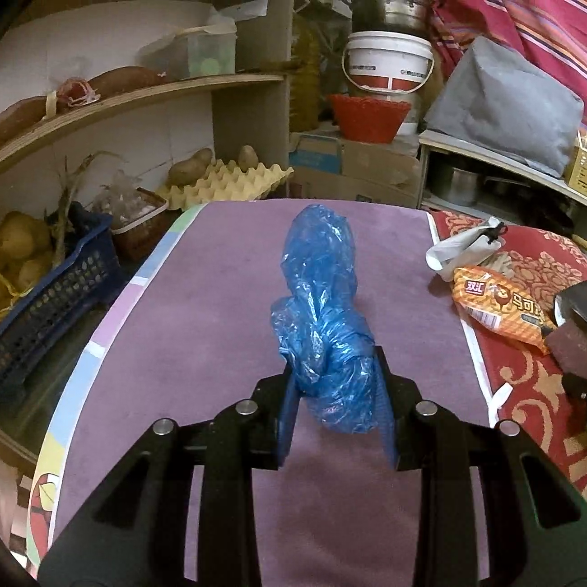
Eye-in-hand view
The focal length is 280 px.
Question: Would the blue plastic bag near (324, 337) go between two walls 80mm apart? True or false?
Answer: True

Question: Distance of the dark blue crate near (103, 276) from the lens?
Answer: 315mm

Question: The orange snack packet near (494, 300) is how far from the camera?
Answer: 222mm

Question: Not the pixel distance, the real one: how far is the orange snack packet near (494, 300) from the blue plastic bag near (324, 337)?
Answer: 182mm

